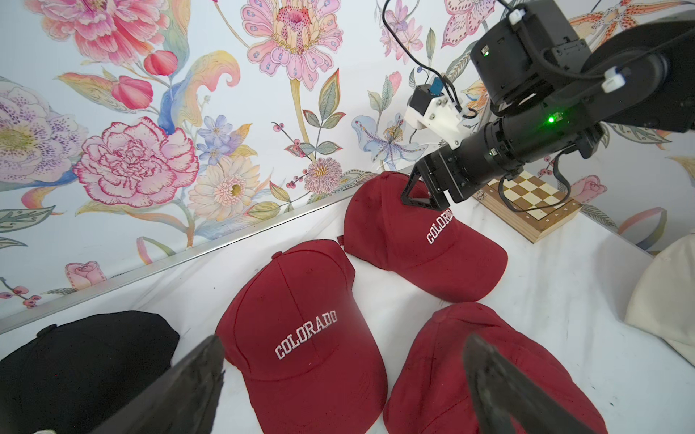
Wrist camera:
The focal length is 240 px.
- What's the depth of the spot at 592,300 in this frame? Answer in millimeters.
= 360
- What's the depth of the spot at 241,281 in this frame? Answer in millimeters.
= 401
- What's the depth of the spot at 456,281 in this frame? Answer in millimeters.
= 361
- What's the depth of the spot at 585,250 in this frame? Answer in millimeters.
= 417
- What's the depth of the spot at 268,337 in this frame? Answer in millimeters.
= 269
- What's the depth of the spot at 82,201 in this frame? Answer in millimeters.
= 356
